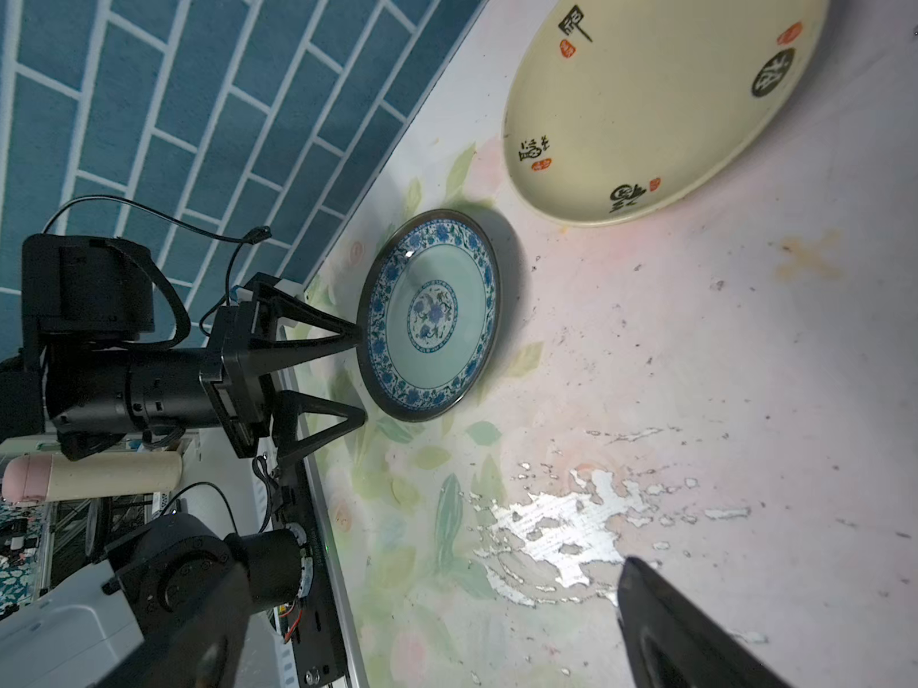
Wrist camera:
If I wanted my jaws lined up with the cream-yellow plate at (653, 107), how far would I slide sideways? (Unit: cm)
right 12.3 cm

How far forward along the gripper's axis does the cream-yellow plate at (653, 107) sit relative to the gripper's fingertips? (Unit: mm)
around 178 mm

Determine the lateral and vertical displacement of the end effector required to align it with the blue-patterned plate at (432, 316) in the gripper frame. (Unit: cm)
right 0.8 cm, then down 2.2 cm

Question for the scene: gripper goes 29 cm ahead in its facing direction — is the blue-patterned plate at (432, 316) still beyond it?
no

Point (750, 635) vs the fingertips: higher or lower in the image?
lower

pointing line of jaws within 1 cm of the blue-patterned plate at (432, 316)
no

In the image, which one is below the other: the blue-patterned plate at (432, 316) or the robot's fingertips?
the robot's fingertips

